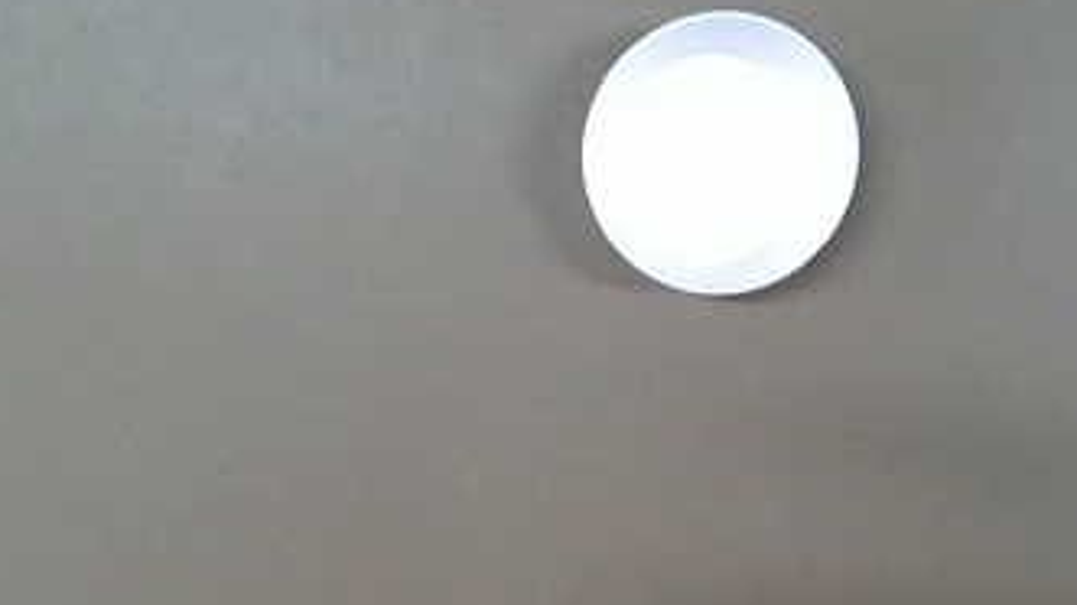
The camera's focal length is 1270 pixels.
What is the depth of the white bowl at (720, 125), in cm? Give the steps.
Real size ≈ 12.6 cm
Edges: (720, 11), (720, 294)
Size in pixels = 294 − 11 = 283 px
Depth = focal length × real size / size in pixels = 1270 × 12.6 / 283 = 56.5 cm
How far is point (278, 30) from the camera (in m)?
0.59
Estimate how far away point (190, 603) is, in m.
0.65
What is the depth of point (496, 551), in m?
0.63
